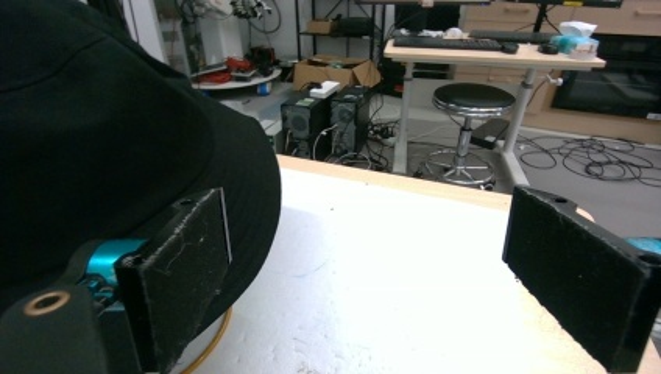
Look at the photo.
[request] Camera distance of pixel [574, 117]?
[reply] 2273 millimeters
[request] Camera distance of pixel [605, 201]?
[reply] 1617 millimeters
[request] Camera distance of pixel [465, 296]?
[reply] 326 millimeters
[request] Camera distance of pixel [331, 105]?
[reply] 1837 millimeters
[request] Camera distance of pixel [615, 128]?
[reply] 2201 millimeters
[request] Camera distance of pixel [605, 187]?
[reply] 1721 millimeters
